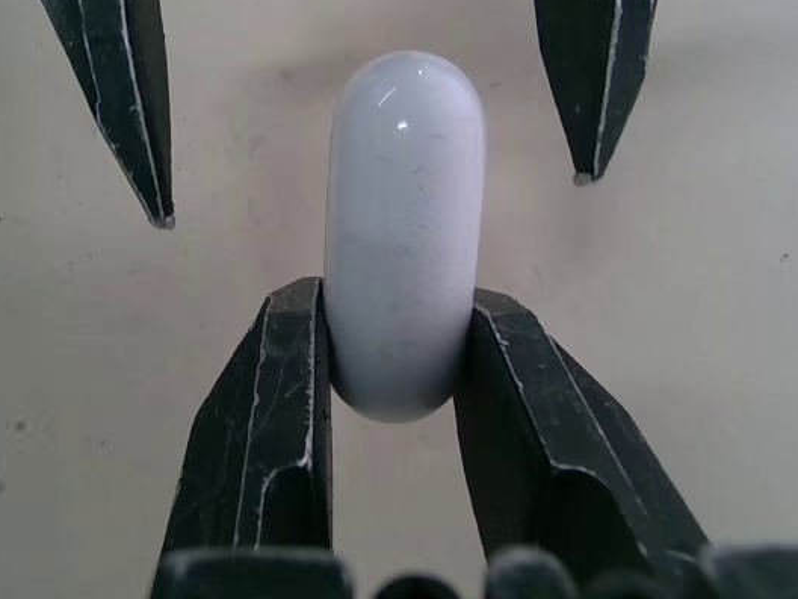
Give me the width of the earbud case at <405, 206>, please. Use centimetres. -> ~2.1 centimetres.
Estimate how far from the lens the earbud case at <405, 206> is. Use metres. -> ~0.074 metres.
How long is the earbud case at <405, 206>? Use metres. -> ~0.051 metres.
